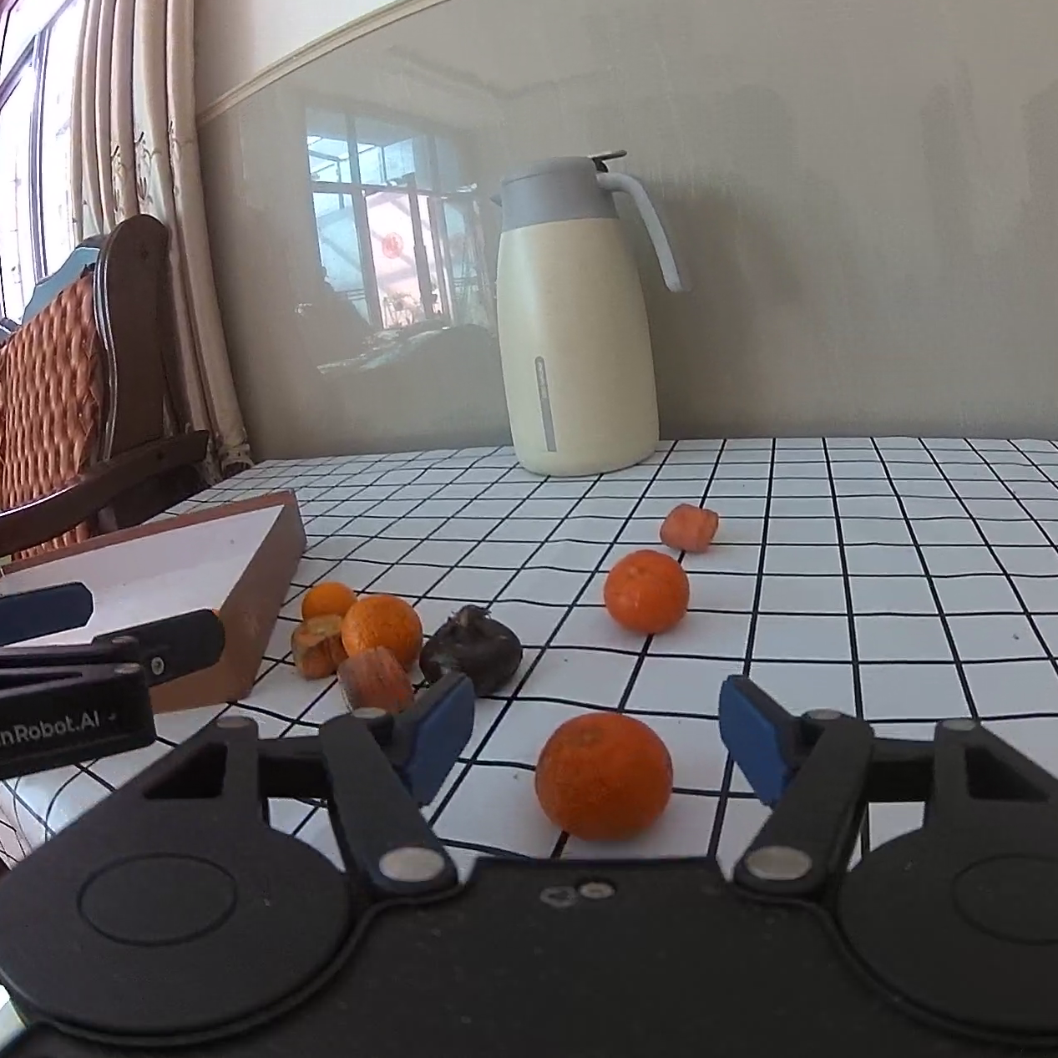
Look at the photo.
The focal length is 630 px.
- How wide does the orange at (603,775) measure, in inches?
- about 1.6 in
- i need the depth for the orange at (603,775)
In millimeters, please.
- about 167 mm
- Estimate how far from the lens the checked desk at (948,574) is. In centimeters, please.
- about 29.8 cm
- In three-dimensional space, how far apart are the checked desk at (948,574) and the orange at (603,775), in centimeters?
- about 23.3 cm
